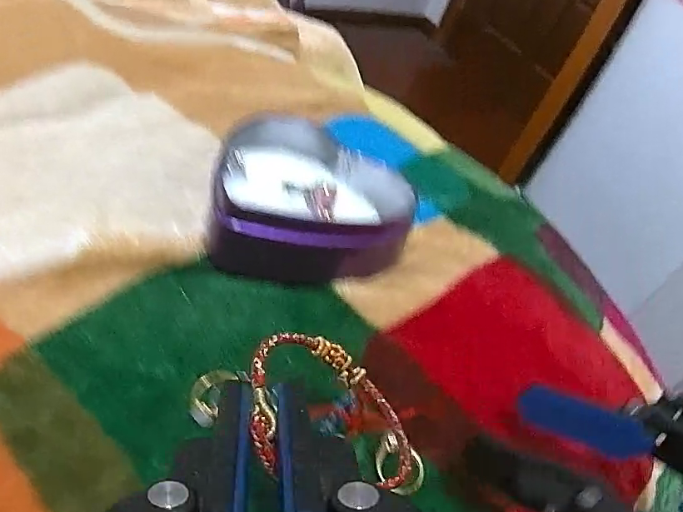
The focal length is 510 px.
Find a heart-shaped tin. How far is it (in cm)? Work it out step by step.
Position in the image: (276, 236)
Edge pixels: (213, 186), (412, 222)
Size in pixels = sqrt((412 - 213)^2 + (222 - 186)^2) = 202 px
Real size: about 9.1 cm
Depth = focal length * real size / size in pixels = 510 * 9.1 / 202 = 23.0 cm
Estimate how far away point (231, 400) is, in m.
0.11
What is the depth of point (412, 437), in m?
0.19
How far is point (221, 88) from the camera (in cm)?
32.6
